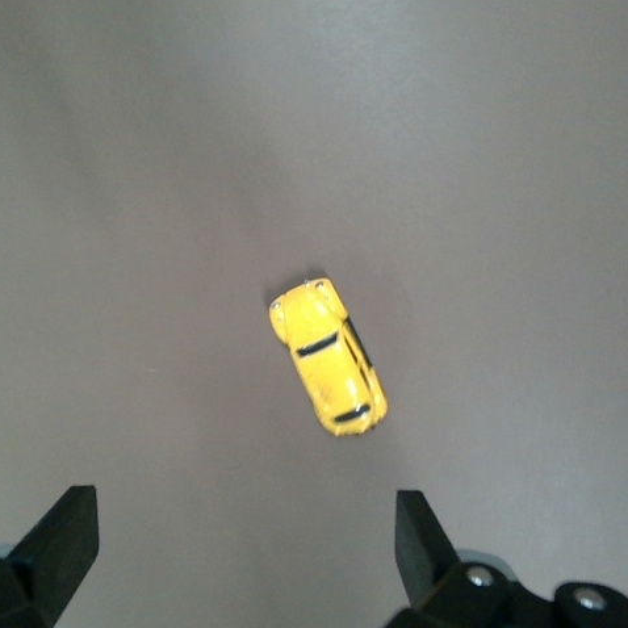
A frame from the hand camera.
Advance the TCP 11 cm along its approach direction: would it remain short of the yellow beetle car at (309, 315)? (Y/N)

Y

